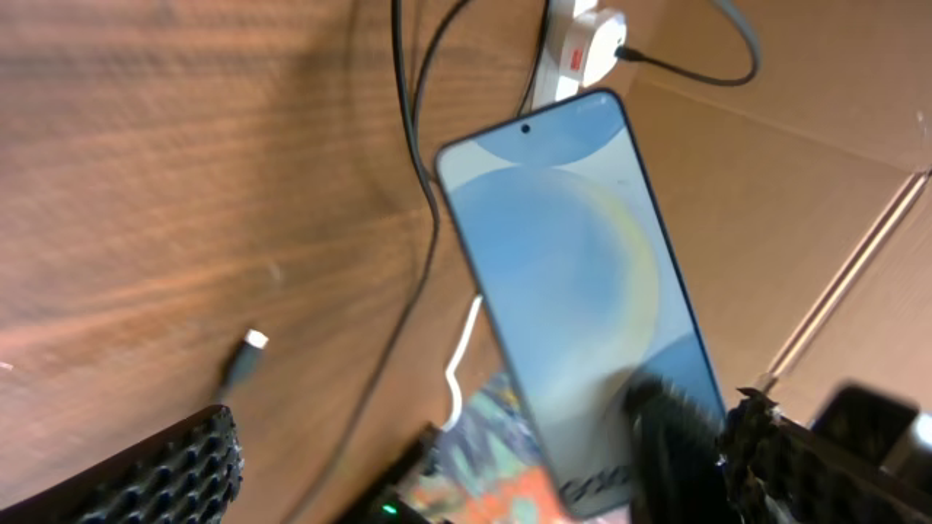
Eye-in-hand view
Distance from the fingertips to the phone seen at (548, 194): 105 mm.
